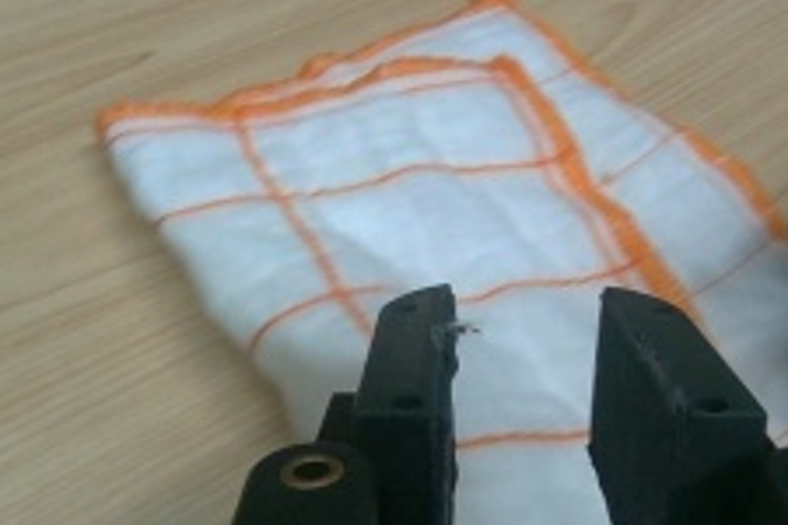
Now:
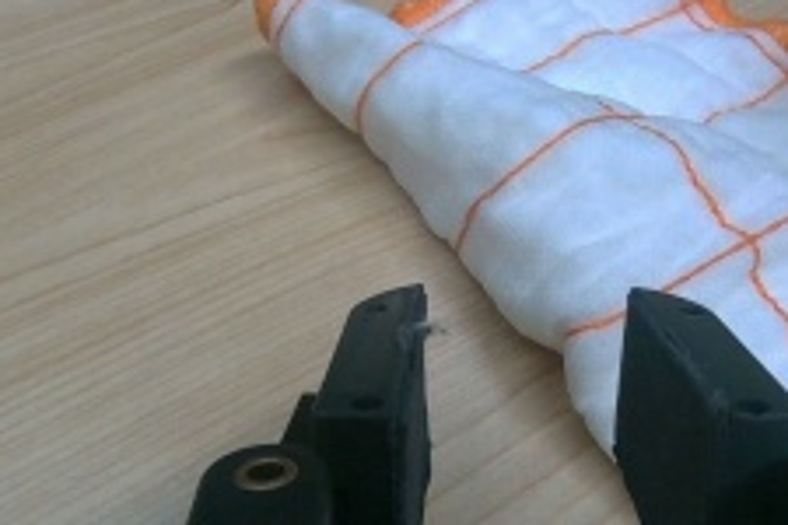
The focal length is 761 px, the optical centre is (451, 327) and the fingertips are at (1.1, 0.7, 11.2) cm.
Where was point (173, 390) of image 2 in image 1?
[69, 461]
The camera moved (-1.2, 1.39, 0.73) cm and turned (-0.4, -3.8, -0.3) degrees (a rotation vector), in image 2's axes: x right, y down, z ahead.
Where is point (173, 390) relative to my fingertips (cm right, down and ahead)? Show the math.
In image 1: (69, 461)
Lens distortion: small
Corrected for the turn = (69, 461) rotated by (0.4, 3.8, 0.3) degrees = (130, 450)
Disparity in y = 450 - 390 = 60 px
Pixels from centre = 450 - 327 = 123 px
Depth = (focal length · move down - pixels from centre · move ahead) / disparity = (761 · 1.39 - 123 · 0.73) / 60 = (1057.79 - 89.79) / 60 = 968 / 60 = 16.1 cm
Right of the camera = (x - centre x) · depth / focal length = (173 - 451) · 16.1 / 761 = -5.9 cm
Down from the camera = (y - centre y) · depth / focal length = (390 - 327) · 16.1 / 761 = 1.3 cm
Offset = (right, down, depth) - fingertips = (-5.9, 1.3, 16.1) - (1.1, 0.7, 11.2) = (-7.0, 0.6, 4.9) cm
If I closed now, would that point be between the fingertips? no
